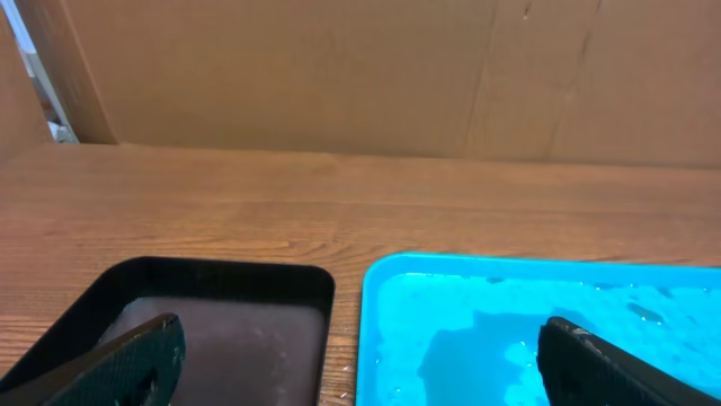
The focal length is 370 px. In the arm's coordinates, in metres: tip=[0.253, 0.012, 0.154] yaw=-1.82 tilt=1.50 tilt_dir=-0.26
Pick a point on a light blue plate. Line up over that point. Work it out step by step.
Light blue plate: pixel (456, 309)
Going straight down, the gripper lands: below the picture
Offset right in the picture ≈ 0.092 m
Offset up in the picture ≈ 0.165 m
Picture right, in the arm's axes = (cos(yaw), sin(yaw)) = (cos(-1.82), sin(-1.82)) = (-0.247, -0.969)
Picture up, in the arm's axes = (-sin(yaw), cos(yaw)) = (0.969, -0.247)
Move = offset right · picture right + offset up · picture up = 0.092 · (-0.247, -0.969) + 0.165 · (0.969, -0.247) = (0.137, -0.130) m
Goal = tip + move = (0.253, 0.012) + (0.137, -0.130) = (0.390, -0.118) m
Length of the move = √(0.137² + (-0.130)²) = 0.189 m
Lined up before the move (within 0.02 m)? 0.189 ≥ 0.02, so no
